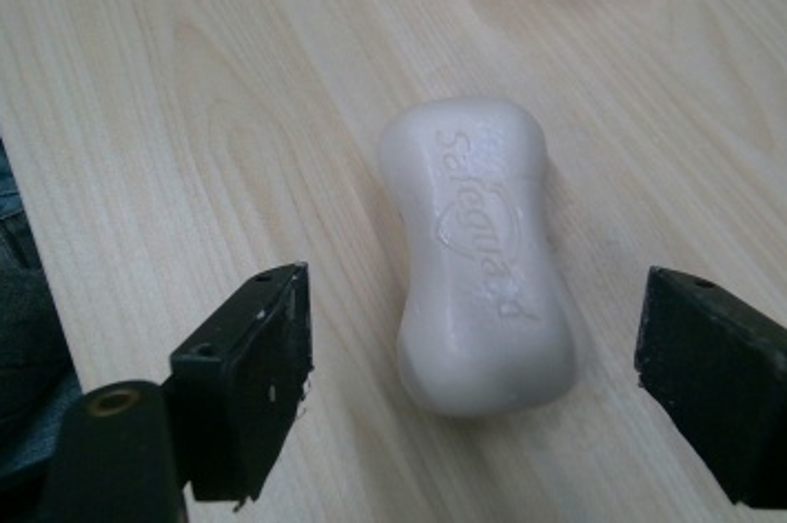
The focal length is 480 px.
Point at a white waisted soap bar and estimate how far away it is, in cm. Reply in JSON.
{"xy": [491, 313], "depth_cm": 12.2}
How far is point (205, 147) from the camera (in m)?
0.166
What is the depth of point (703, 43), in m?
0.187
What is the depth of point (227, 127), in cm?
16.8
